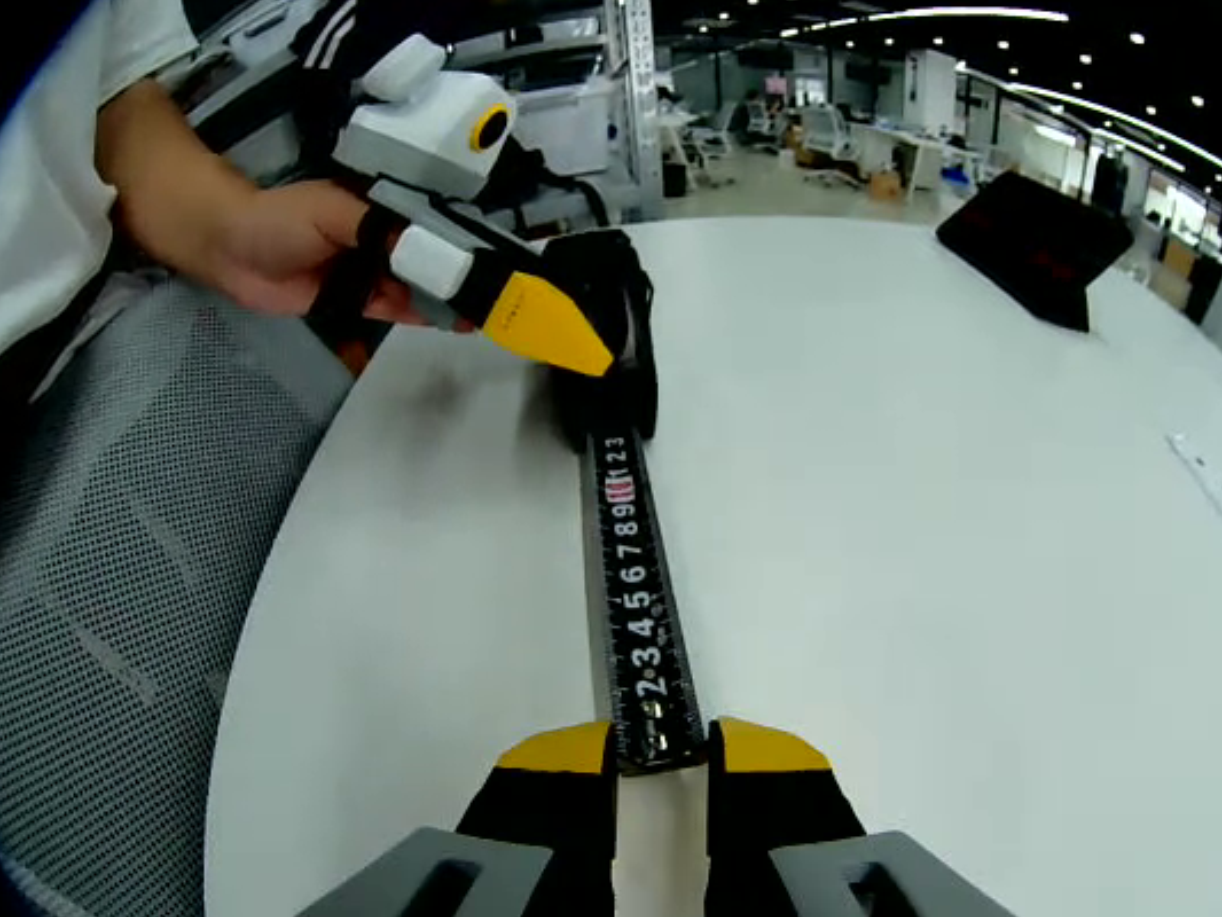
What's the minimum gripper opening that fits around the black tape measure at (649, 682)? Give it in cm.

2.2 centimetres

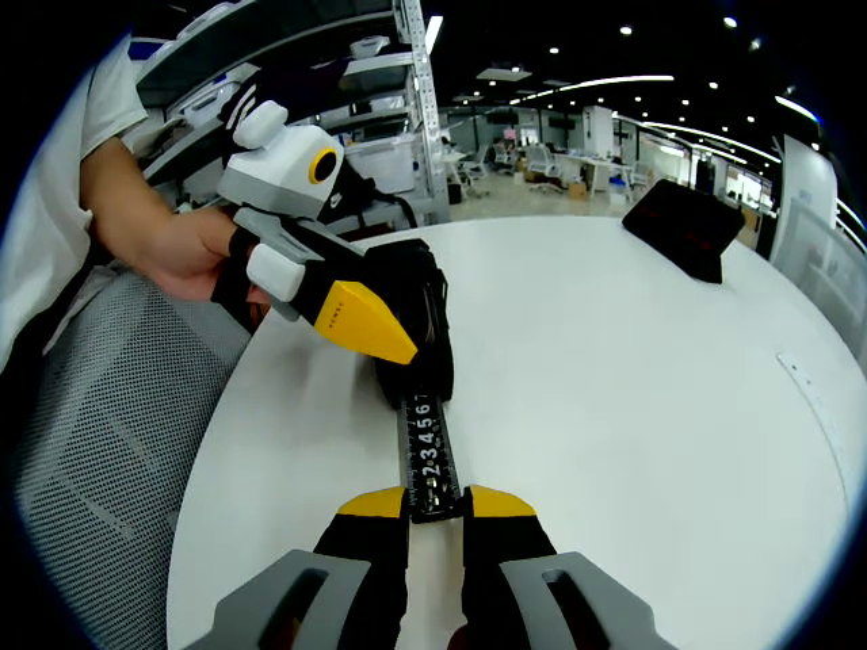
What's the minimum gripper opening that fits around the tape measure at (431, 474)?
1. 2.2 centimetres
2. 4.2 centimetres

1

